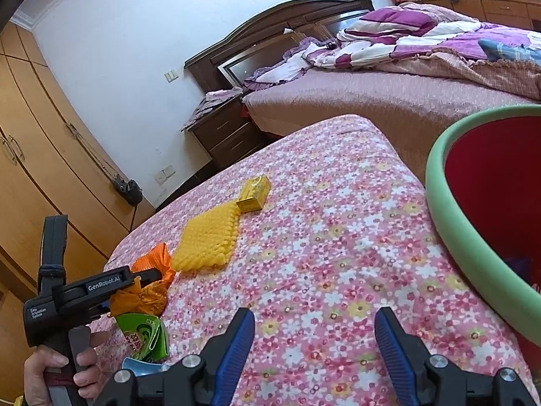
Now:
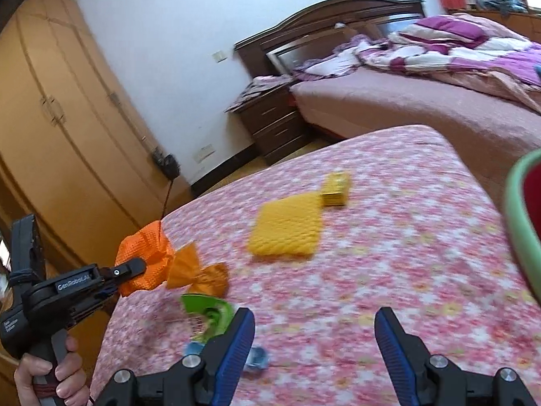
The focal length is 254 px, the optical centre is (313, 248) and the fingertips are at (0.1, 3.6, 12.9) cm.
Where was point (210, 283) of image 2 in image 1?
[151, 305]
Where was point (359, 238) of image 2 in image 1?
[270, 241]
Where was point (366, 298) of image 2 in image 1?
[270, 304]
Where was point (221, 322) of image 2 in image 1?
[150, 337]
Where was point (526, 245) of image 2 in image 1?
[447, 223]
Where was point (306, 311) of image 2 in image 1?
[218, 323]
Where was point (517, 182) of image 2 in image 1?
[440, 152]
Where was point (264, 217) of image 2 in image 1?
[186, 233]
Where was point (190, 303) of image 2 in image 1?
[126, 322]
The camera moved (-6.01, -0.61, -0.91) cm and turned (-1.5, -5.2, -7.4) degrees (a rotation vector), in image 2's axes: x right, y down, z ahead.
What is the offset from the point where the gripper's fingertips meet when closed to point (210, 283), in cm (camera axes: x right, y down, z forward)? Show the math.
In image 1: (151, 305)
Lens distortion: too large to triangulate
Depth by eye ≈ 24.4 cm
Right of the camera ≈ -10.7 cm
Down from the camera ≈ 3.6 cm
Offset = (right, down, depth) − fingertips = (-10.7, 3.6, 24.4) − (0.1, 3.6, 12.9) = (-10.8, 0.0, 11.5) cm
Would the fingertips close on that exact spot? no
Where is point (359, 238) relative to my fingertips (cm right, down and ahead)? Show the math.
In image 1: (270, 241)
Lens distortion: small
Corrected for the turn = (270, 241) rotated by (1.5, 5.2, 7.4) degrees = (295, 231)
Disparity in x = 295 − 359 = -64 px
Pixels from centre = 295 − 313 = -18 px
Depth = (focal length × move right − pixels from centre × move ahead) ÷ disparity = (254 × (-6.01) − (-18) × (-0.91)) ÷ (-64) = (-1526.54 − 16.38) ÷ (-64) = -1542.92 ÷ (-64) = 24.1 cm
Right of the camera = (x − centre x) × depth ÷ focal length = (359 − 313) × 24.1 ÷ 254 = 4.4 cm
Down from the camera = (y − centre y) × depth ÷ focal length = (238 − 248) × 24.1 ÷ 254 = -0.9 cm
Offset = (right, down, depth) − fingertips = (4.4, -0.9, 24.1) − (0.1, 3.6, 12.9) = (4.3, -4.5, 11.2) cm
Would the fingertips close on that exact spot? no
